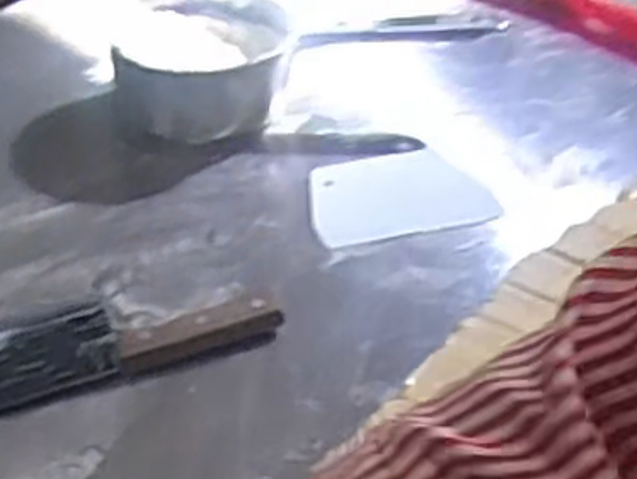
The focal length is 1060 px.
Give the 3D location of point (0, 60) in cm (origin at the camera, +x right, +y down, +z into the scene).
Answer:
(-30.5, -17.2, 101.2)

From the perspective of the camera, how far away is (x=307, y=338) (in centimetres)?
72.6

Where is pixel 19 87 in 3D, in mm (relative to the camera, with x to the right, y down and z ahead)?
(-289, -147, 1018)

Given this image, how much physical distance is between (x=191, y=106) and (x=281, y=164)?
0.294ft

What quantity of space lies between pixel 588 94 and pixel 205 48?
367 mm

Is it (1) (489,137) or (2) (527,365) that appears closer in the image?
(2) (527,365)

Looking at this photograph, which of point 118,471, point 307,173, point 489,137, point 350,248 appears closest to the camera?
point 118,471

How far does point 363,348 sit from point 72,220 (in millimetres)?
263

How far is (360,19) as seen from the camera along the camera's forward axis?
4.241 ft

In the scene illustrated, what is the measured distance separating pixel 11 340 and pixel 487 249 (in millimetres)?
354

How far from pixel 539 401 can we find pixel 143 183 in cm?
64.0

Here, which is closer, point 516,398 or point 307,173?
point 516,398

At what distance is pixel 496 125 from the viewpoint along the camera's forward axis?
1.037m

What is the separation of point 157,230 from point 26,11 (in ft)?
1.336

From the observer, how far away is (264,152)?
36.01 inches

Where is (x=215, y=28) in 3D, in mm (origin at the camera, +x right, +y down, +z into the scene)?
(-94, -193, 978)

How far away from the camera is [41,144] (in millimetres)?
903

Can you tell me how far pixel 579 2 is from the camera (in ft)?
3.713

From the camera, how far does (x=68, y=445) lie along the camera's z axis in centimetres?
64.4

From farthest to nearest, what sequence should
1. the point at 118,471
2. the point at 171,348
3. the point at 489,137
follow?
1. the point at 489,137
2. the point at 171,348
3. the point at 118,471

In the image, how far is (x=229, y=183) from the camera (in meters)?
0.875

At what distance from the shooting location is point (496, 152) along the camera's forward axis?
3.397 ft

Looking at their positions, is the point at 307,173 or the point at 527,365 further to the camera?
the point at 307,173
